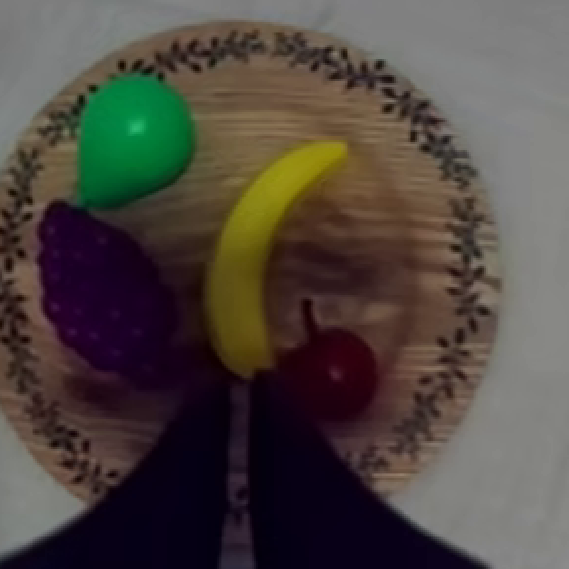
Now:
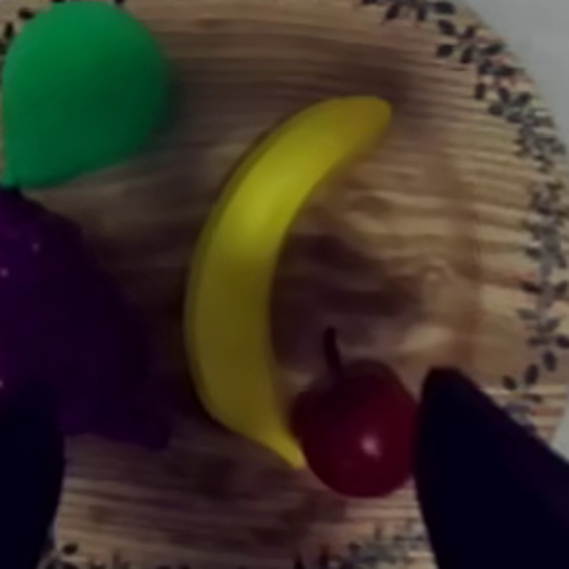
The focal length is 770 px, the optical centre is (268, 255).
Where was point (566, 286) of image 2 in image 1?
[482, 270]
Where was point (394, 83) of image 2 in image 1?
[352, 133]
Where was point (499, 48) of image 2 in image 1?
[427, 105]
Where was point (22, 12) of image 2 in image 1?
[90, 86]
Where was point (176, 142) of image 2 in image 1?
[199, 177]
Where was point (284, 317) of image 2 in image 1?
[276, 298]
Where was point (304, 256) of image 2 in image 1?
[290, 255]
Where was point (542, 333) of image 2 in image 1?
[466, 305]
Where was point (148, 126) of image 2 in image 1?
[180, 160]
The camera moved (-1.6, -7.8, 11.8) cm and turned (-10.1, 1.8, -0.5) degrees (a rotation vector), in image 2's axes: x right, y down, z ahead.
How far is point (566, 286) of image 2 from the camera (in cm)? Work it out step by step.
In image 1: (482, 270)
Lens distortion: too large to triangulate
Estimated depth ≈ 30.0 cm
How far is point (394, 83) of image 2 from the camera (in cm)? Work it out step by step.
In image 1: (352, 133)
Lens distortion: small
With the camera's turn undone = (352, 133) rotated by (10.1, -1.8, 0.5) degrees = (332, -10)
Disparity in y = -10 − 83 = -93 px
Pixels from centre = -10 − 255 = -265 px
Depth = (focal length × move down − pixels from centre × move ahead) / disparity = (770 × (-7.8) − (-265) × 11.8) / (-93) = (-6006 − (-3127)) / (-93) = -2879 / (-93) = 31.0 cm
